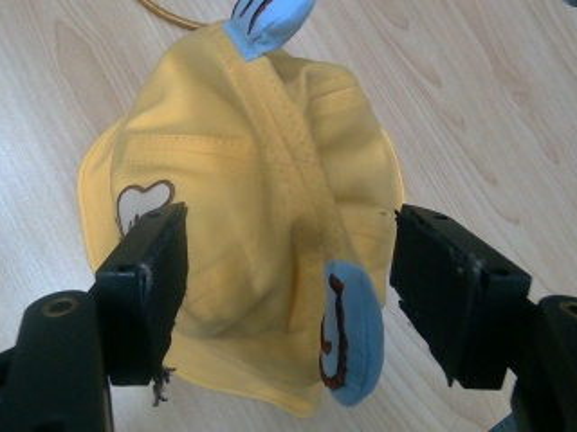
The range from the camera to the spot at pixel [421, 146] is thirty centimetres.
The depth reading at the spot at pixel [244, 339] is sixteen centimetres.
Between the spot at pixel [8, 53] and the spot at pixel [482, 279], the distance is twenty-eight centimetres.
